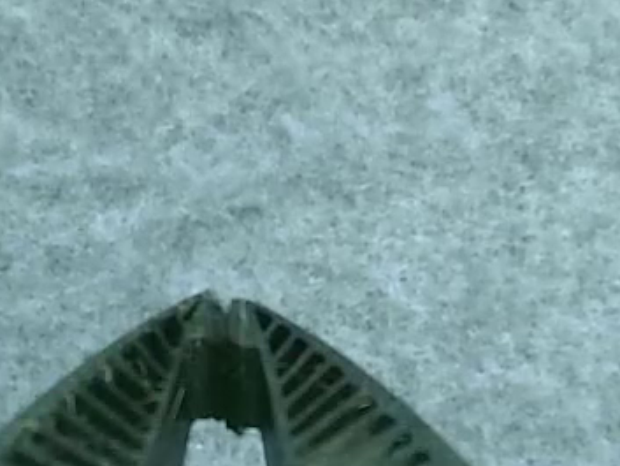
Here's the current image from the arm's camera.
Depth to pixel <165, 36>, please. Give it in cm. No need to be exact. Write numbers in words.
sixteen centimetres
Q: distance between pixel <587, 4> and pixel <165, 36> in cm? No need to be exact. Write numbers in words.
nine centimetres
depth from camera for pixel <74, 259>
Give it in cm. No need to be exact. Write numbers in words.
fifteen centimetres
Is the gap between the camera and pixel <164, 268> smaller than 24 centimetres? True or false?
true
